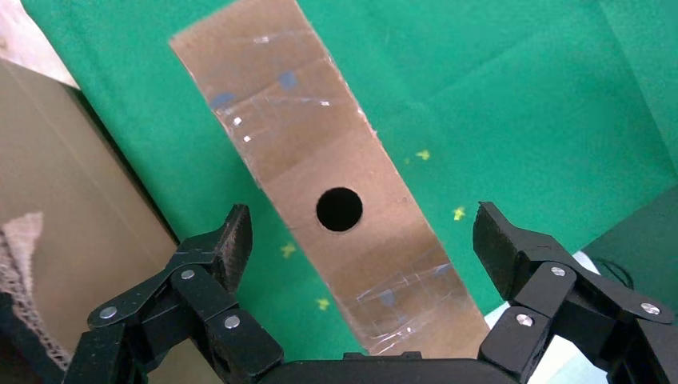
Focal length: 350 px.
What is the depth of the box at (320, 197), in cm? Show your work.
Actual size: about 5.0 cm
Opposite edges: (283, 221), (388, 156)
Size in pixels = sqrt((388 - 283)^2 + (221 - 156)^2) = 123 px
Depth = focal length * actual size / size in pixels = 350 * 5.0 / 123 = 14.2 cm
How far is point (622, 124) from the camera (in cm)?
44.9
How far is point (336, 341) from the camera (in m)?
0.413
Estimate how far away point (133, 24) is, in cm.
35.1
